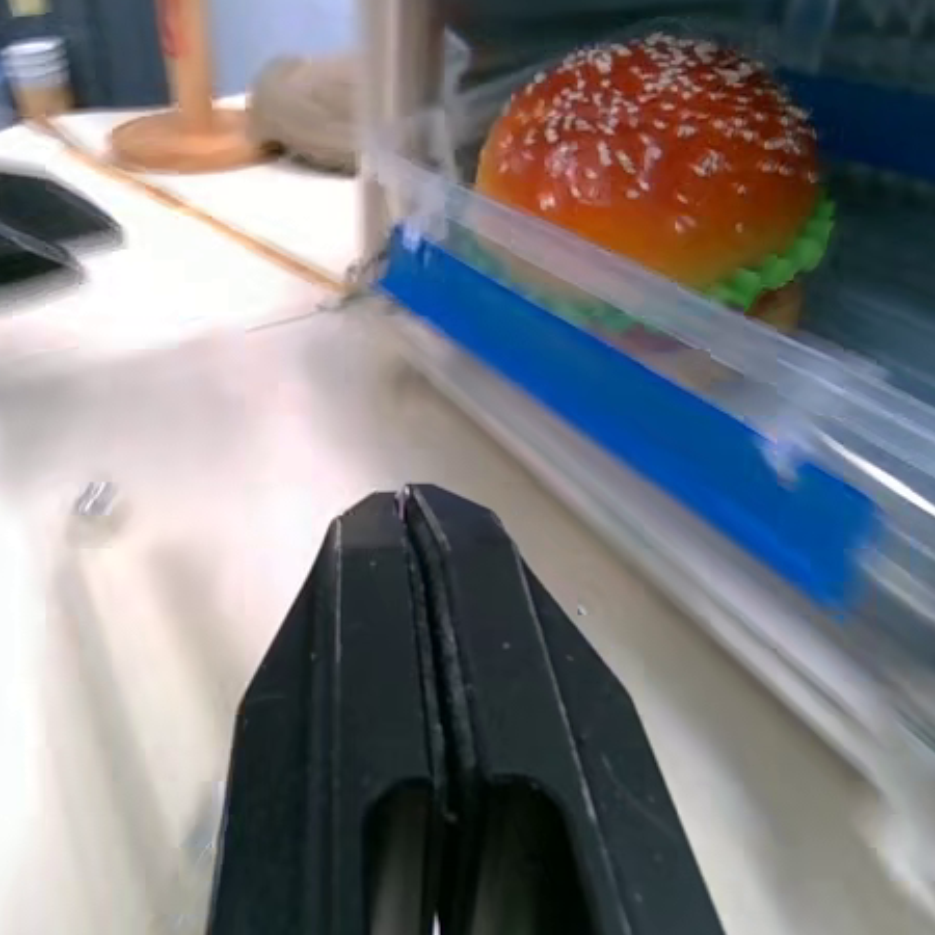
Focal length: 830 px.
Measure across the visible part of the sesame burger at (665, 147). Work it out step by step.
Actual size ≈ 9.5 cm
Edge pixels: (526, 85), (832, 223)
Size in the image = √((832 - 526)² + (223 - 85)²) = 336 px
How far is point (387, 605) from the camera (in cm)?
7.0
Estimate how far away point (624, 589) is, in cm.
21.7
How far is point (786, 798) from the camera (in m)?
0.168
